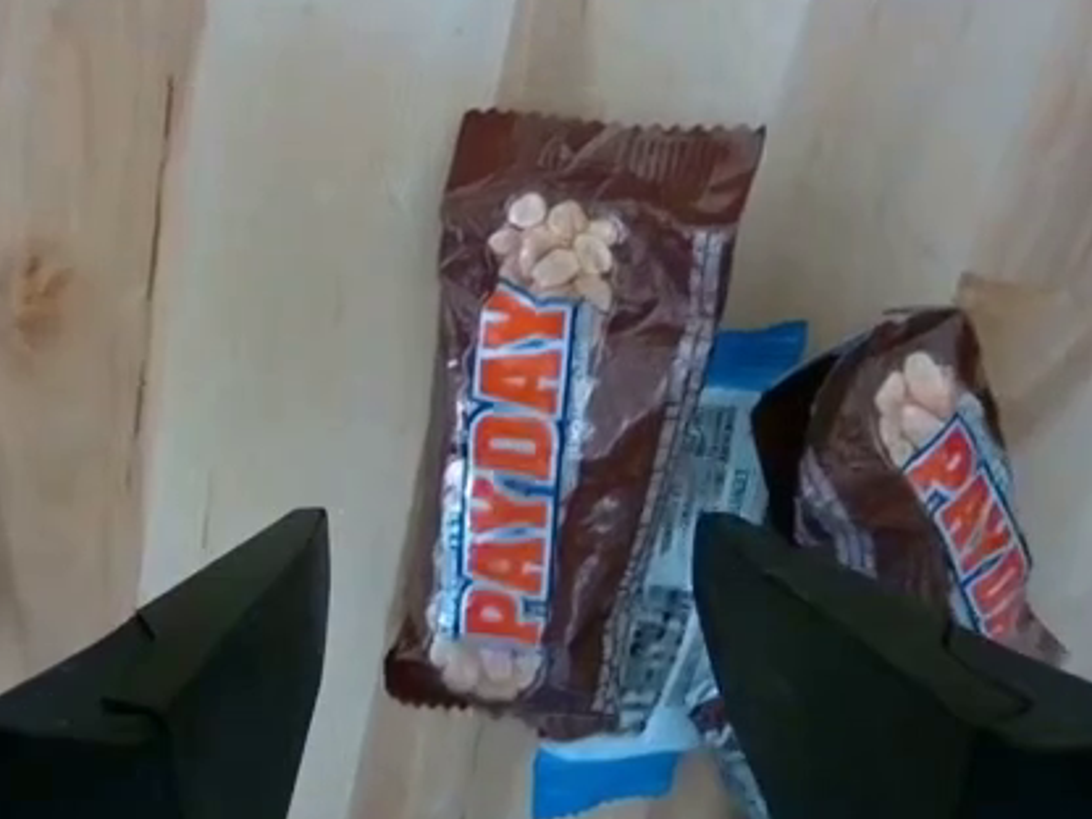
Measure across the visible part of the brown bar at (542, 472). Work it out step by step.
Real span ≈ 9.7 cm
Edge pixels: (496, 712), (611, 125)
Apparent span = √((611 - 496)² + (712 - 125)²) = 598 px
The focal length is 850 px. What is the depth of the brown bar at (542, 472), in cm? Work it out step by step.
Depth = focal length × real span / apparent span = 850 × 9.7 / 598 = 13.8 cm
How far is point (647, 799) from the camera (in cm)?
17.5
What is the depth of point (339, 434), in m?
0.141
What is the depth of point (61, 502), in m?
0.137
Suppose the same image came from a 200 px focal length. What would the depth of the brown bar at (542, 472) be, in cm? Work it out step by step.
Depth = focal length × real span / apparent span = 200 × 9.7 / 598 = 3.2 cm
